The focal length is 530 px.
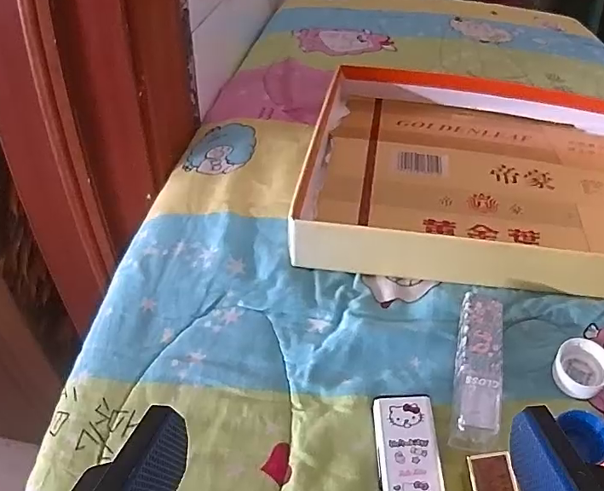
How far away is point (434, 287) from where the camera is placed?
0.929 feet

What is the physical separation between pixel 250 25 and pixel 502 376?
534mm

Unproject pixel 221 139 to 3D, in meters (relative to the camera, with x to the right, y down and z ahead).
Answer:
(-0.064, -0.084, 0.408)

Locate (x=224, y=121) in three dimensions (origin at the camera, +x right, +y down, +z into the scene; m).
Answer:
(-0.066, -0.104, 0.433)

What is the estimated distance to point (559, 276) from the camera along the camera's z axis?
26.5cm

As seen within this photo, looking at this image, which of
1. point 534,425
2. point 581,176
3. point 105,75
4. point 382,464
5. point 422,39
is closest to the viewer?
point 534,425

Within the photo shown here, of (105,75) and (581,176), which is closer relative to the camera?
(105,75)

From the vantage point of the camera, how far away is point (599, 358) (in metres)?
0.23

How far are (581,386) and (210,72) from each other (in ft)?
1.30

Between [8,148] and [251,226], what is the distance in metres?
0.22

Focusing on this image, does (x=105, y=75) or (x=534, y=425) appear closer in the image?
(x=534, y=425)

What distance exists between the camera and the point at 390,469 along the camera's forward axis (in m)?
0.20

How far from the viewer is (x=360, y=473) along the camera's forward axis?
202 millimetres

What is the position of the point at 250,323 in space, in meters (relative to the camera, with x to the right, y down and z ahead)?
(-0.027, 0.040, 0.267)

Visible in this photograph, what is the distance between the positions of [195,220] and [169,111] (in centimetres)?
10.3

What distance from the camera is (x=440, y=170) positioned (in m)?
0.36

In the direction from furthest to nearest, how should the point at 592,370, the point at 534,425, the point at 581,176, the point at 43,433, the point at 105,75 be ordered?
the point at 43,433
the point at 581,176
the point at 105,75
the point at 592,370
the point at 534,425

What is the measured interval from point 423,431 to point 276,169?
223 millimetres

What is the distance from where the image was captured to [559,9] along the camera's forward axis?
7.127ft

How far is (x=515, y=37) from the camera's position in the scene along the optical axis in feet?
2.09

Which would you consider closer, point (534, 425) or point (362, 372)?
point (534, 425)

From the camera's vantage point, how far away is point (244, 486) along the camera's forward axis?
0.20m

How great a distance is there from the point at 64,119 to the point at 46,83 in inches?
1.22
